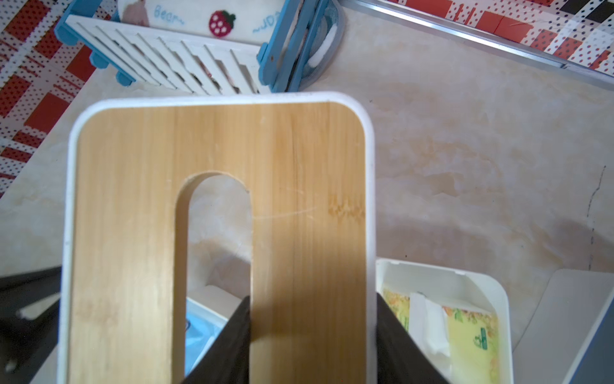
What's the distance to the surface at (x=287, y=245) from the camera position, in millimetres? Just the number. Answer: 79
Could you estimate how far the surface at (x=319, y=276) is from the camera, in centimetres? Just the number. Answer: 7.7
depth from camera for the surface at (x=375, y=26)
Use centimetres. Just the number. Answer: 33.7
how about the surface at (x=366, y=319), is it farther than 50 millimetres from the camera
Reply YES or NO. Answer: YES.
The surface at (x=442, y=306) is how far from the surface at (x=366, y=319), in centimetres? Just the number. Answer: 16.0
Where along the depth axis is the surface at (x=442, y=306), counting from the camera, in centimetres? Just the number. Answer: 18.9
